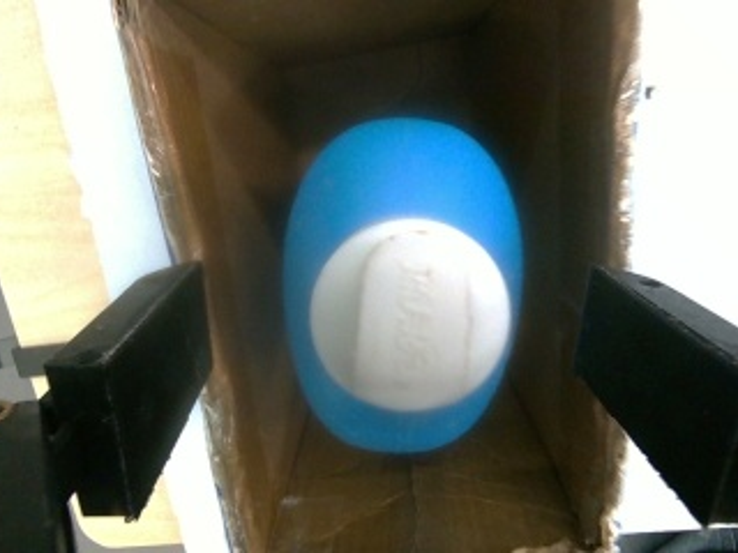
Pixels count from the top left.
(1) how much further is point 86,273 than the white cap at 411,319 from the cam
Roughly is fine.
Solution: 0.22 m
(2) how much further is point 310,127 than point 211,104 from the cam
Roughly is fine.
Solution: 0.12 m
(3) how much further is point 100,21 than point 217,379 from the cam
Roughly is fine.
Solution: 0.14 m
